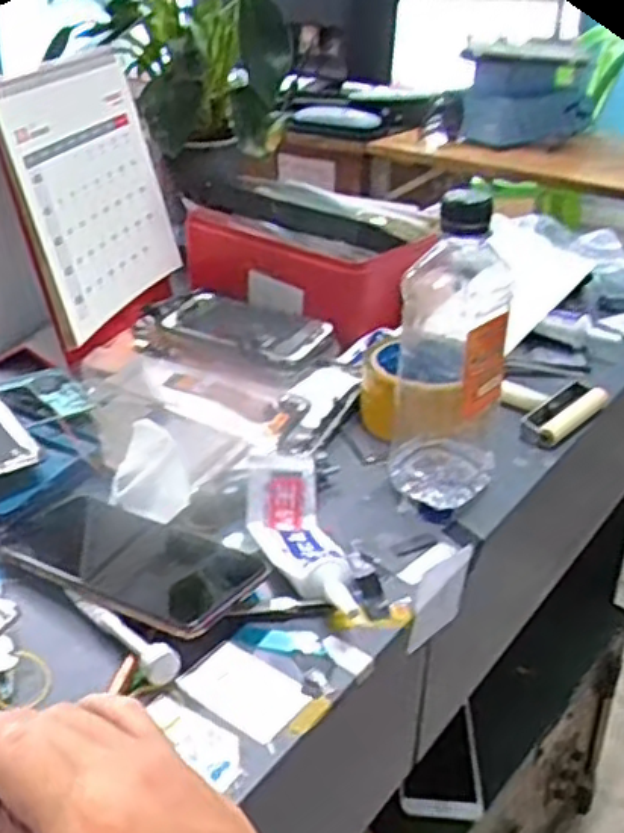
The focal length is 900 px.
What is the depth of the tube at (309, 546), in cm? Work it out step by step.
Endpoints: (285, 455), (343, 614)
True size ≈ 9.8 cm
Size in the image = √((343 − 285)² + (614 − 455)²) = 169 px
Depth = focal length × true size ÷ size in the image = 900 × 9.8 ÷ 169 = 52.2 cm
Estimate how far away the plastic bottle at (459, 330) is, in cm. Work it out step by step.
Endpoints: (460, 187), (449, 434)
True size ≈ 15.6 cm
Size in the image = √((460 − 449)² + (434 − 187)²) = 247 px
Depth = focal length × true size ÷ size in the image = 900 × 15.6 ÷ 247 = 56.8 cm
